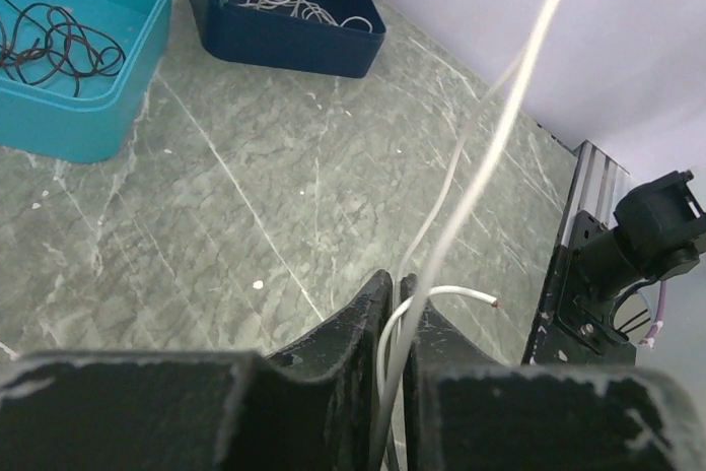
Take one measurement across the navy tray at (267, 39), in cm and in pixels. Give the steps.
Real size: about 19.4 cm
Edges: (198, 30), (384, 30)
Size in the image = 384 - 198 = 186 px
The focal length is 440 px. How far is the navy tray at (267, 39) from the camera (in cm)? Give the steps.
Distance from the camera = focal length * real size / size in the image = 440 * 19.4 / 186 = 45.9 cm
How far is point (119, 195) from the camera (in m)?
0.306
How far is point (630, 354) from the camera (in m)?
0.475
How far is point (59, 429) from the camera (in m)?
0.030
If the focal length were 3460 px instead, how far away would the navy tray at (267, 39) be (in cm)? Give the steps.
Distance from the camera = focal length * real size / size in the image = 3460 * 19.4 / 186 = 360.9 cm
